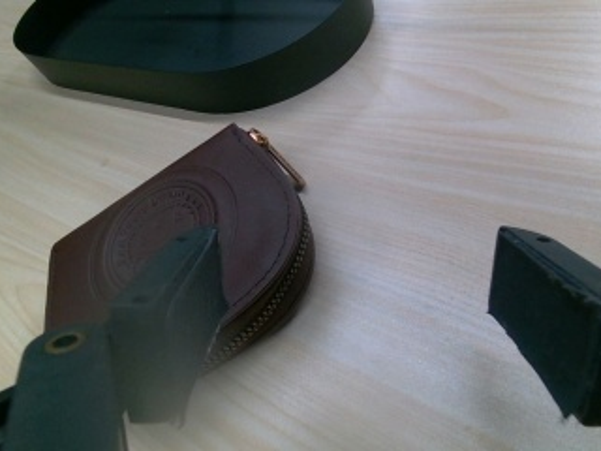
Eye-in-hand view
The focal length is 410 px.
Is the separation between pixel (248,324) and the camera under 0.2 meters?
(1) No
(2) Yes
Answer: 2
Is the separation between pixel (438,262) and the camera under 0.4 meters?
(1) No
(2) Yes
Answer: 2
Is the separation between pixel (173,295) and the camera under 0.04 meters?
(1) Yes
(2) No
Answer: 2
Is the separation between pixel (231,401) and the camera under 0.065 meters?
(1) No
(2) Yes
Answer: 1
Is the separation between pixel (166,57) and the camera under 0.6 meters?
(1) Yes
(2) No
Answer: 1
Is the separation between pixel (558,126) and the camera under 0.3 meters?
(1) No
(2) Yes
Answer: 2
